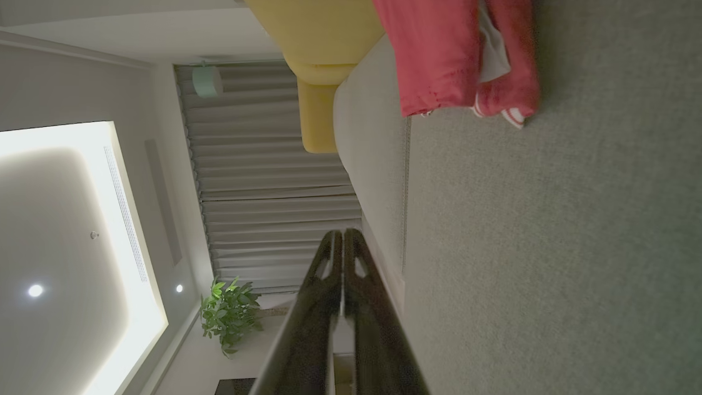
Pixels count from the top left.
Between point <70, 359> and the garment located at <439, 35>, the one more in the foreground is the garment located at <439, 35>.
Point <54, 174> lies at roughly 2.1 m from the camera.
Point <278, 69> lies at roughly 3.5 m from the camera.
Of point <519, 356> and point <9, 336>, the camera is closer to point <519, 356>.
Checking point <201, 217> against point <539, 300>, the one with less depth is point <539, 300>.
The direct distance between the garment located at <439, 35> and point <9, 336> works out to 2.8 m.
